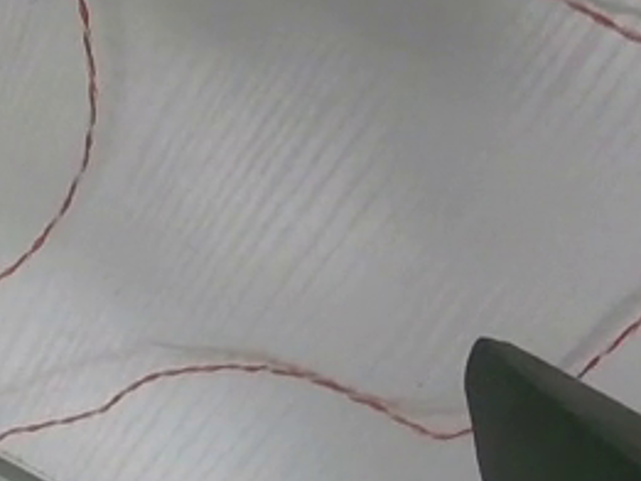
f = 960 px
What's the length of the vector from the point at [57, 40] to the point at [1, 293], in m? Best guess: 0.075 m.
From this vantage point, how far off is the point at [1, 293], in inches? It's about 10.2 in away.
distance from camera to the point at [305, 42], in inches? Close to 8.9 in.
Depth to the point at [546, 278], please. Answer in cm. Roughly 24.7 cm from the viewpoint.
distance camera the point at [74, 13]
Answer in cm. 22.5 cm.
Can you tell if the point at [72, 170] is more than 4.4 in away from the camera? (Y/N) Y
